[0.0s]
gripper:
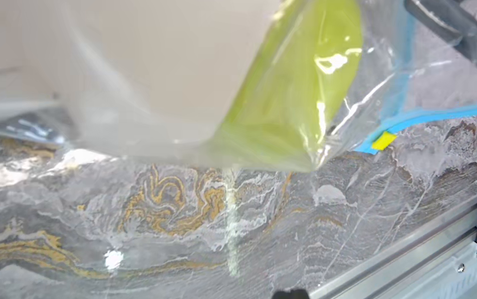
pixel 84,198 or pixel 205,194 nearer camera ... pixel 84,198
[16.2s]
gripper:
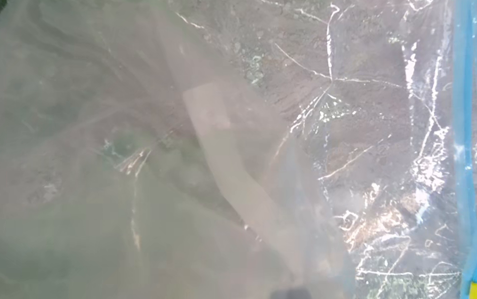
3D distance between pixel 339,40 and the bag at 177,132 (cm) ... 11
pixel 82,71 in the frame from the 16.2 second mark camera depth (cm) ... 19
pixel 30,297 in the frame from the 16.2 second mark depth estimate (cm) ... 20
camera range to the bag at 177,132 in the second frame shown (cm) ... 20
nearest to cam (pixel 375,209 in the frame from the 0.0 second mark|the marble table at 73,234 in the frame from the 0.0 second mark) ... marble table at 73,234 in the frame from the 0.0 second mark
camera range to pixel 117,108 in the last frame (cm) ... 19
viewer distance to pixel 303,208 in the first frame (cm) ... 21
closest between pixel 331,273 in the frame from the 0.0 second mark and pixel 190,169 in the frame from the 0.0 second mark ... pixel 190,169 in the frame from the 0.0 second mark
